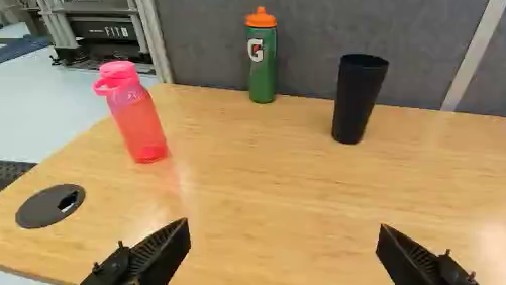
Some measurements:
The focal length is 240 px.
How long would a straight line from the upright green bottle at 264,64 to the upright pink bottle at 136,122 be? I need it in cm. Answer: 33.9 centimetres
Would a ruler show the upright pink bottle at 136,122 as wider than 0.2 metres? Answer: no
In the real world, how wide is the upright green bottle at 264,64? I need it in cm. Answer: 7.0 centimetres
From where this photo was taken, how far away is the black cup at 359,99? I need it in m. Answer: 0.460 metres
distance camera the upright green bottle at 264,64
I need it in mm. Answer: 603 millimetres
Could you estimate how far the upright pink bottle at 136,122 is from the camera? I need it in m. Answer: 0.403 metres
